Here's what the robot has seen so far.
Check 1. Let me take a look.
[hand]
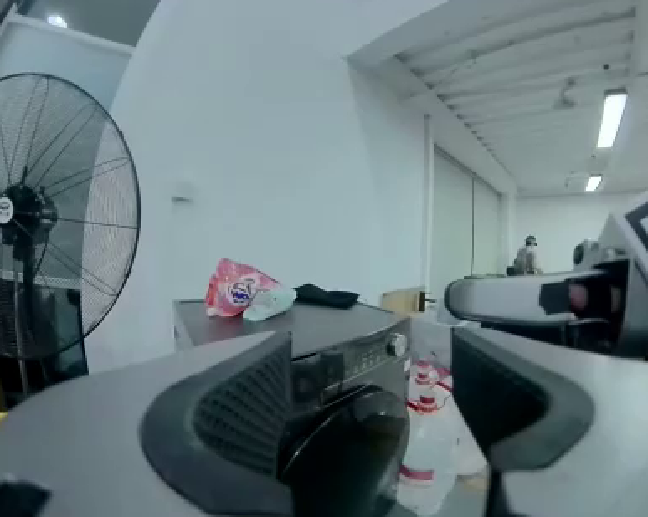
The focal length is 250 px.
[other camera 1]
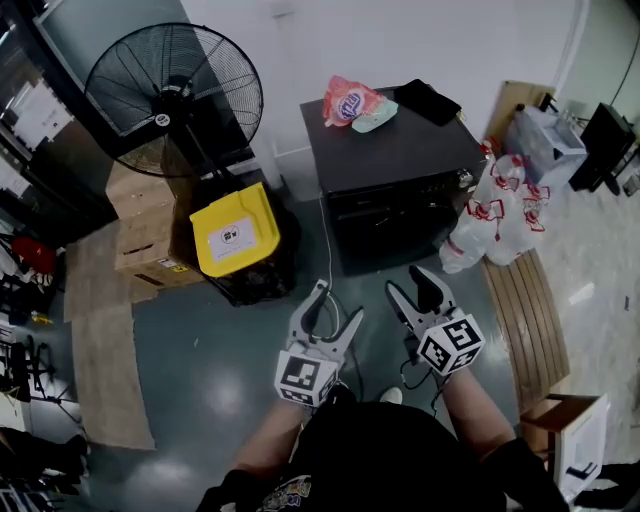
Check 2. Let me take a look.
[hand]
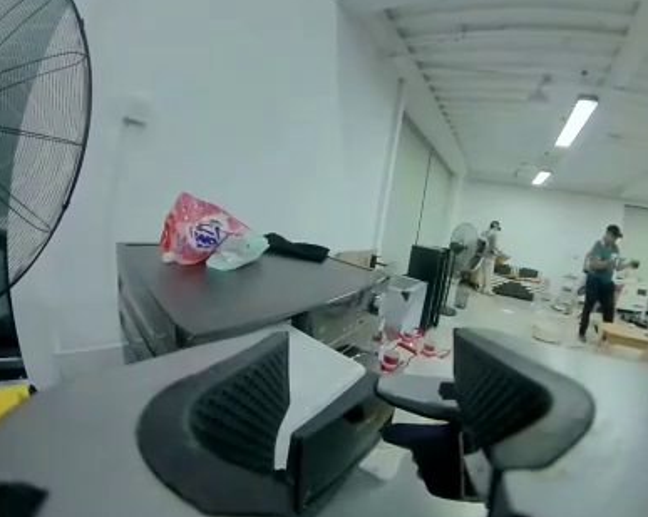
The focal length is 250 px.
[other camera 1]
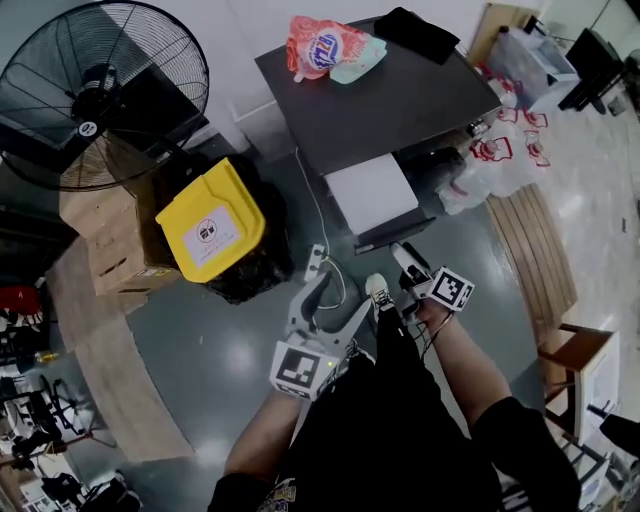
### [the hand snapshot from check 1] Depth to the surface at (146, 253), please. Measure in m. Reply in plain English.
The surface at (146, 253) sits about 1.00 m away.

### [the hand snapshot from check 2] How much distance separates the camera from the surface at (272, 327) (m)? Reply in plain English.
0.42 m.

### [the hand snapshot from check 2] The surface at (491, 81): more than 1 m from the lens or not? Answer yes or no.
Yes.

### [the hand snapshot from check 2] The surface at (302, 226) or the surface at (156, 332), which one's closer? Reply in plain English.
The surface at (156, 332) is closest.

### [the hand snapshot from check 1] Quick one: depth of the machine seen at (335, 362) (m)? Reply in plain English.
Roughly 0.57 m.

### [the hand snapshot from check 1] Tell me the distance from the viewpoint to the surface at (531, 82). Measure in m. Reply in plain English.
I'd estimate 1.45 m.

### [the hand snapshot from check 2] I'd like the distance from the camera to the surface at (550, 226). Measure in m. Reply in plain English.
The surface at (550, 226) sits about 3.71 m away.

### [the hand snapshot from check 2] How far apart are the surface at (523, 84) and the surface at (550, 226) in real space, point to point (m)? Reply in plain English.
Roughly 3.40 m.

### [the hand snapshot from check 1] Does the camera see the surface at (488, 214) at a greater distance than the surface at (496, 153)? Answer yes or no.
Yes.

